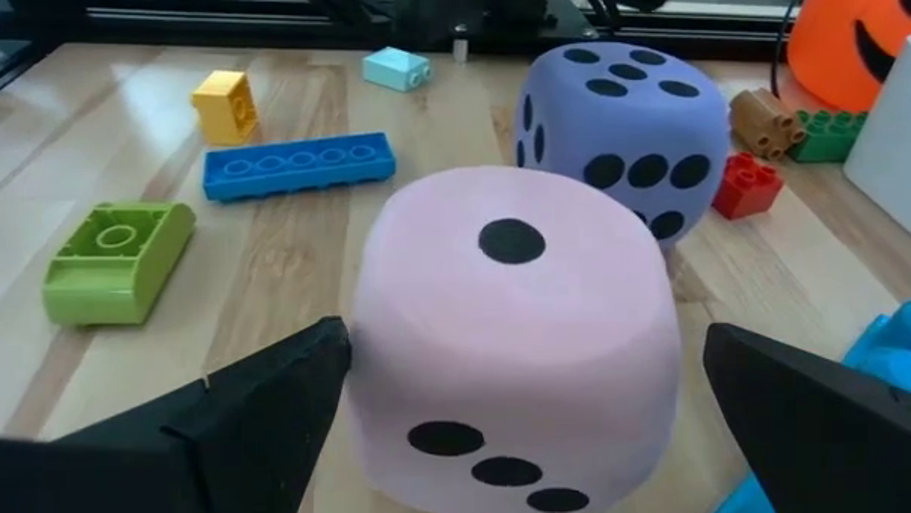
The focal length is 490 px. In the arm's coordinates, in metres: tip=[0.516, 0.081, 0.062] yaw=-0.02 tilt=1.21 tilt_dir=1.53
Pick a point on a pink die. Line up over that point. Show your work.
Pink die: pixel (513, 331)
Where the gripper would land: (531, 340)
Error right in the picture ~ -0.005 m
Error up in the picture ~ -0.002 m
Picture right, in the arm's axes = (cos(yaw), sin(yaw)) = (cos(-0.02), sin(-0.02)) = (1.000, -0.020)
Picture up, in the arm's axes = (-sin(yaw), cos(yaw)) = (0.020, 1.000)
Move = error right * picture right + error up * picture up = -0.005 * (1.000, -0.020) + (-0.002) * (0.020, 1.000) = (-0.005, -0.002) m
New position = tip + move = (0.516, 0.081) + (-0.005, -0.002) = (0.511, 0.079) m
Distance to move = sqrt((-0.005)**2 + (-0.002)**2) = 0.005 m
Lined up before moving (within 0.02 m)? 0.005 < 0.02, so yes
